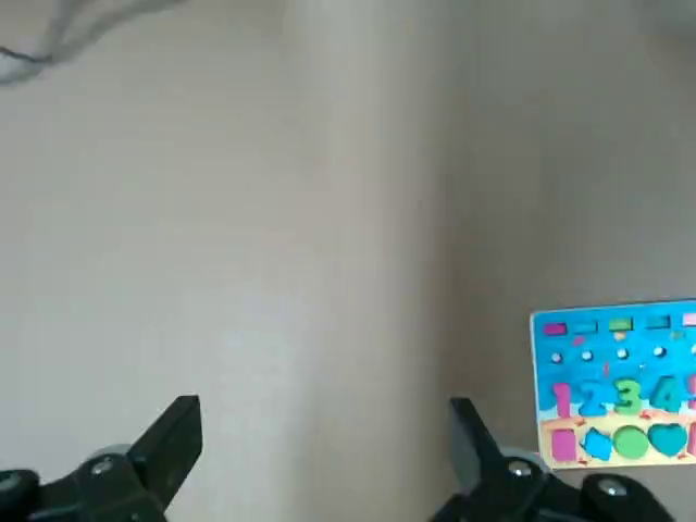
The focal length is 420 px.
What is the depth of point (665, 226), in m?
0.458
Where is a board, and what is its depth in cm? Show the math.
Location: (614, 386)
Edges: (611, 305), (621, 466)
Size in pixels = sqrt((621 - 611)**2 + (466 - 305)**2) = 161 px
Actual size ~ 17.8 cm
Distance = focal length * actual size / size in pixels = 420 * 17.8 / 161 = 46.4 cm
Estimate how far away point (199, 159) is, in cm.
50.1
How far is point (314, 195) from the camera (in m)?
0.490
